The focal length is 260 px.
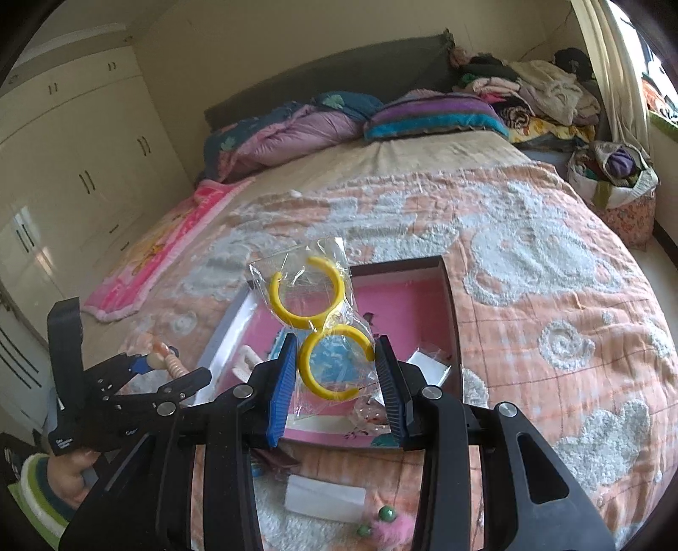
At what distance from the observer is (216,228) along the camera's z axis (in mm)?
780

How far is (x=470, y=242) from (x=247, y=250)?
1.493 ft

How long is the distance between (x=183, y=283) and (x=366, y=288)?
18.55 inches

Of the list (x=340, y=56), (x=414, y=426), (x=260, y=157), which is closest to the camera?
(x=414, y=426)

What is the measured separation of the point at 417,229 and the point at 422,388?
15.52 inches

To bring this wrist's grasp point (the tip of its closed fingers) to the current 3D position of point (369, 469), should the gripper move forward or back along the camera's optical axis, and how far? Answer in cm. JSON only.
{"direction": "forward", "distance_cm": 5.4}

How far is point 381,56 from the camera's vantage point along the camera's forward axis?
1.35 m

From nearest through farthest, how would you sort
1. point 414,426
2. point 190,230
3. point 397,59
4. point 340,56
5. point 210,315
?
point 414,426
point 210,315
point 190,230
point 397,59
point 340,56

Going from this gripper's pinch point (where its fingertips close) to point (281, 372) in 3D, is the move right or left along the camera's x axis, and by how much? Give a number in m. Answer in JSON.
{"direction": "left", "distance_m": 0.022}

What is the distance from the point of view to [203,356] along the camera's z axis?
0.30 metres

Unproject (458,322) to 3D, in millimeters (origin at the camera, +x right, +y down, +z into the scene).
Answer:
(137, 51, 269)

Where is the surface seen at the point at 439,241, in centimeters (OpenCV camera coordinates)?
(16.4, -5.7, 39.2)

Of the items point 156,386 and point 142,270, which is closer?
point 156,386

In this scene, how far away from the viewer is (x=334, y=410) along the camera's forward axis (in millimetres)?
237

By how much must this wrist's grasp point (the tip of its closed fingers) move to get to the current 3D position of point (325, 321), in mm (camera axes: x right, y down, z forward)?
(-6, -16, -9)

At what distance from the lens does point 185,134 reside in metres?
2.13

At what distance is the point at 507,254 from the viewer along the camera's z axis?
0.32m

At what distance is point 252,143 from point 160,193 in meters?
1.79

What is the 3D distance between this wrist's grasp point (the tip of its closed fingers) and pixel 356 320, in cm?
1.7

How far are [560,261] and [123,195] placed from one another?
2874 millimetres

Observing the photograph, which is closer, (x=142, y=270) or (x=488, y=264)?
(x=488, y=264)

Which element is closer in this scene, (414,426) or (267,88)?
(414,426)

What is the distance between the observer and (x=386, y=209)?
523mm

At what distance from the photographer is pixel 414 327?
0.28 m

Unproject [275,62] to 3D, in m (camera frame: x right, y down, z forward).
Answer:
(-0.524, -1.828, 1.608)

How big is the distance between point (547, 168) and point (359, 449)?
2.306 ft

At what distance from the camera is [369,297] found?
341 mm
